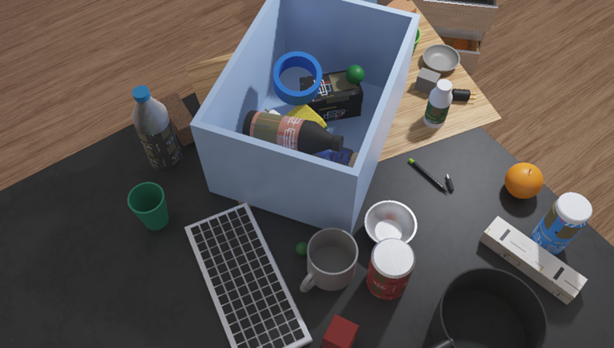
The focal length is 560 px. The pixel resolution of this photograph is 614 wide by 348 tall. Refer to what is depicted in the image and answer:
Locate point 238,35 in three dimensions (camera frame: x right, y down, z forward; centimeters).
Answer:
(-30.7, -62.1, 248.9)

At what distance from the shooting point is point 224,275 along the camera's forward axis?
101.2 cm

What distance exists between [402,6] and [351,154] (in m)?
0.460

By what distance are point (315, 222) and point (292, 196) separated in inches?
3.45

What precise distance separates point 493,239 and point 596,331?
230mm

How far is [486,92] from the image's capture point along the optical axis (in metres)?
2.298

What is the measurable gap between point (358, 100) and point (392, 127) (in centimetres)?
10.1

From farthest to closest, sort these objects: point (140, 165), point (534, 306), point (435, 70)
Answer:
point (435, 70), point (140, 165), point (534, 306)

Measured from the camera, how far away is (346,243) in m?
1.025

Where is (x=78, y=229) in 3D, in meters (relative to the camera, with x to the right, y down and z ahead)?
(-0.447, 0.108, 1.086)

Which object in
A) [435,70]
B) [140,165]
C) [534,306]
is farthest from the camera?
[435,70]

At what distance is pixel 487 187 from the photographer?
113.2cm

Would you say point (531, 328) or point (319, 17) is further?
point (319, 17)

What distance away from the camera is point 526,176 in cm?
106.9

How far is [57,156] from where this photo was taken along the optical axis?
2.136 meters

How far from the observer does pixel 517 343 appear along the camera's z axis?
0.957m

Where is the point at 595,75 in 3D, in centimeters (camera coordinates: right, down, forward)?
(121.8, -41.4, 234.4)

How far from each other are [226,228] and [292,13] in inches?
18.88

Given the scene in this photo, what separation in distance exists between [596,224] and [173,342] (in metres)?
1.610

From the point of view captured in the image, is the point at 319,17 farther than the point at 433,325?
Yes

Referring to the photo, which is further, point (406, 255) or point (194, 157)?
point (194, 157)

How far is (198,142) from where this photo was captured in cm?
98.3

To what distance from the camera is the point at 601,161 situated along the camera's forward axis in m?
2.109
